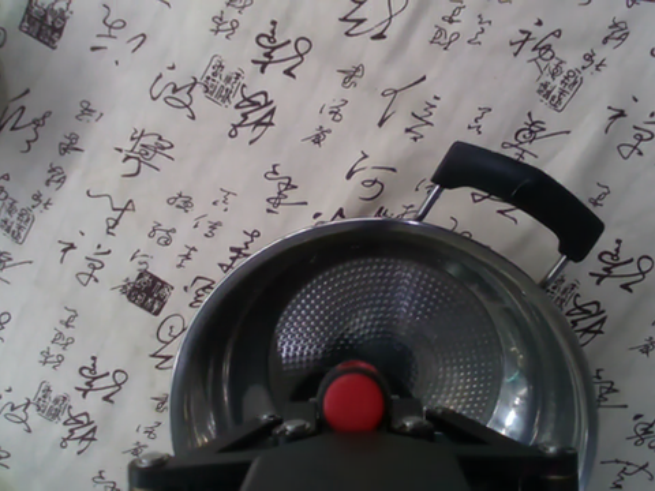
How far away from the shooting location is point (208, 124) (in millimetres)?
480

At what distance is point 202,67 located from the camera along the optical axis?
473 mm

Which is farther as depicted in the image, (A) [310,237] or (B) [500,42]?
(B) [500,42]

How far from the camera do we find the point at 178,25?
1.536ft

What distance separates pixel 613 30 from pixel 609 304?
0.203 meters

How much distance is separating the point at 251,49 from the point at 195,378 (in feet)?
0.800

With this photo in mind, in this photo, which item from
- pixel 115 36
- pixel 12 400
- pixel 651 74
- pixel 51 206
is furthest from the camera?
pixel 12 400

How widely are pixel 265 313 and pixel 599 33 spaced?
0.321 m

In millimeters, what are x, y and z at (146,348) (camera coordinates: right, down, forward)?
(-150, 86, 526)

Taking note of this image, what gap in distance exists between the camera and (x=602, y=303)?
0.468 meters

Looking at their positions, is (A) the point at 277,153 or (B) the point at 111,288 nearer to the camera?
(A) the point at 277,153

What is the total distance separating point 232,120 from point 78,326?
21.8 centimetres

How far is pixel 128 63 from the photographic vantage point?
477mm

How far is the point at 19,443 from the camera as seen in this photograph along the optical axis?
0.559m

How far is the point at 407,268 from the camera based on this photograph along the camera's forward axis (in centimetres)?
47.7

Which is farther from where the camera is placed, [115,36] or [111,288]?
[111,288]

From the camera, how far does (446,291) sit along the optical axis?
478 mm

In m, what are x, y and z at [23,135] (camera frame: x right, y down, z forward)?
(-0.238, -0.087, 0.503)

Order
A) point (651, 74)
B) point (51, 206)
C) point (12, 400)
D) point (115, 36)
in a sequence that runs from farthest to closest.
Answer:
point (12, 400) → point (51, 206) → point (115, 36) → point (651, 74)

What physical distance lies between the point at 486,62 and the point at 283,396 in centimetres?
30.8

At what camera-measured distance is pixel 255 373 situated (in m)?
0.503

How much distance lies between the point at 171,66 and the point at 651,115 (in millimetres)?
357

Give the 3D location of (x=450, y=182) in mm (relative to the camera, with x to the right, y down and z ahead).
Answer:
(74, -38, 363)
